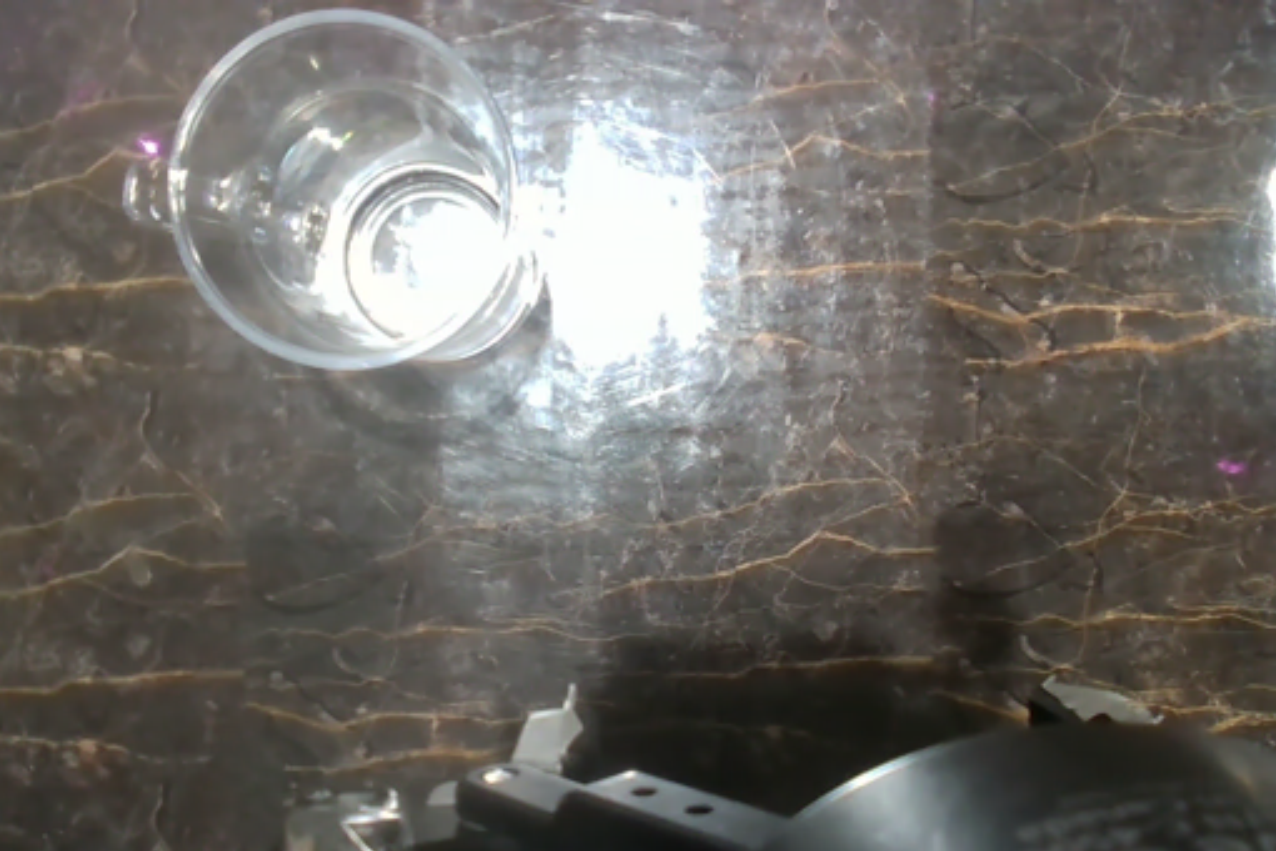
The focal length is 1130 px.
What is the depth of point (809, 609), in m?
0.424
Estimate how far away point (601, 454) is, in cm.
42.3
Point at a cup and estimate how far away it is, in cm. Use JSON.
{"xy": [329, 188], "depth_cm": 42.1}
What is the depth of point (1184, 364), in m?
0.421
